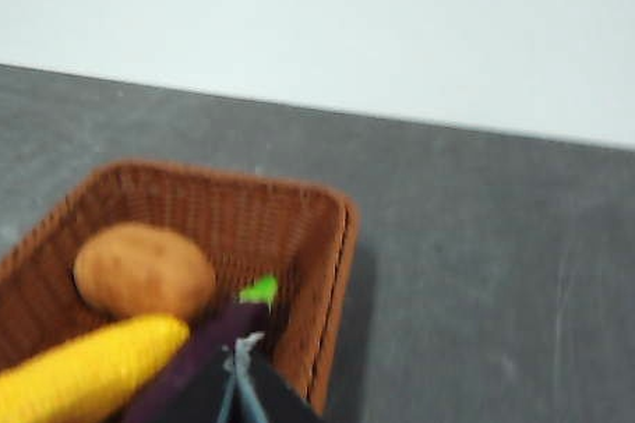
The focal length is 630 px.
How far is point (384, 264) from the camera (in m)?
0.485
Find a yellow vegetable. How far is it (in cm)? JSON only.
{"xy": [20, 415], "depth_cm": 27.8}
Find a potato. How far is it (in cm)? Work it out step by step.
Location: (136, 268)
Opposite edges: (74, 267), (213, 273)
Apparent size = √((213 - 74)² + (273 - 267)²) = 139 px
Actual size ≈ 8.4 cm
Depth = focal length · actual size / apparent size = 630 · 8.4 / 139 = 38.1 cm
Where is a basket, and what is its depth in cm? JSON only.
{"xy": [256, 226], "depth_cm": 45.9}
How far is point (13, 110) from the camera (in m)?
0.690
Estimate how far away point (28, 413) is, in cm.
28.0
